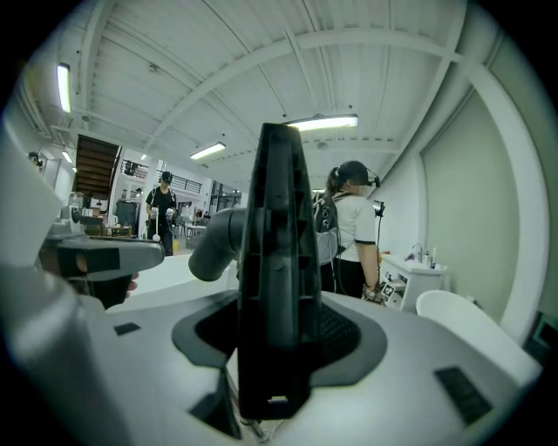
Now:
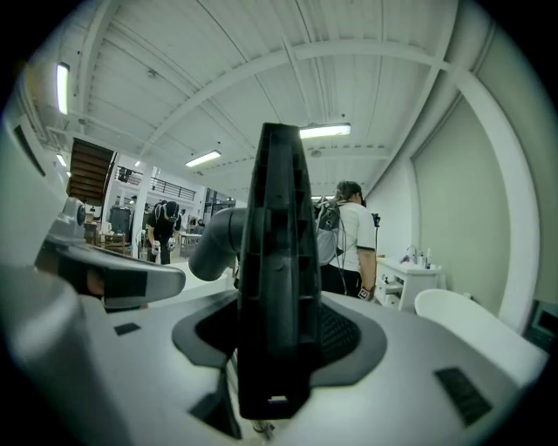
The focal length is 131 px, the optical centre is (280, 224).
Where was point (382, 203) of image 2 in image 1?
[389, 198]
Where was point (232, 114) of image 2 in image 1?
[236, 106]
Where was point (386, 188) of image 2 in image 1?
[394, 183]
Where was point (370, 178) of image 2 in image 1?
[377, 172]
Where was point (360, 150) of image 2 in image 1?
[368, 143]
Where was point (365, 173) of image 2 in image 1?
[373, 167]
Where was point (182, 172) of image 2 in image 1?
[188, 164]
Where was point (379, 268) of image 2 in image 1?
[383, 265]
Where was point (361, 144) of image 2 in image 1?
[369, 136]
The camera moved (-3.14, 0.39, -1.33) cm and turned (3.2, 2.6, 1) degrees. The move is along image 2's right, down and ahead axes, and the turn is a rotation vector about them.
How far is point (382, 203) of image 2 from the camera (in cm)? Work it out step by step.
Match in image 1: (389, 198)
Lens distortion: too large to triangulate
Depth by eye ≈ 283.0 cm
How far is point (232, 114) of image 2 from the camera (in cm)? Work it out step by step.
Match in image 1: (236, 106)
Lens distortion: too large to triangulate
Depth by eye ≈ 169.6 cm
